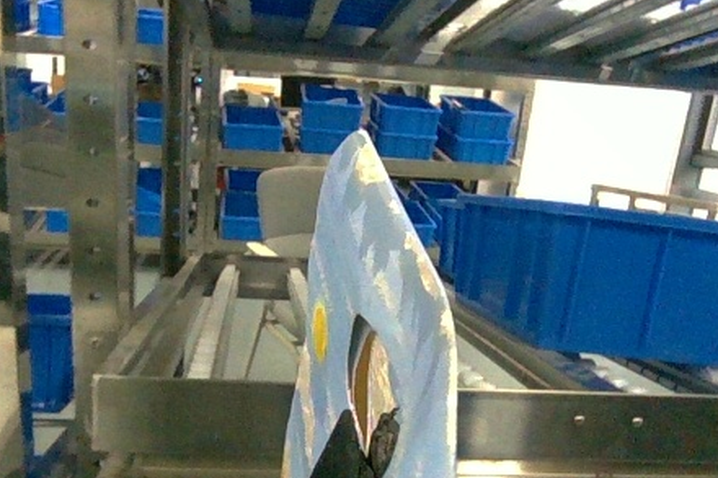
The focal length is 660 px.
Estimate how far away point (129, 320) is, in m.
0.693
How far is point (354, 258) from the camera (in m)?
0.100
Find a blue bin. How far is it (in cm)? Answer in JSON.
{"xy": [578, 278], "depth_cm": 74.1}
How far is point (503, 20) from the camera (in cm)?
104.9
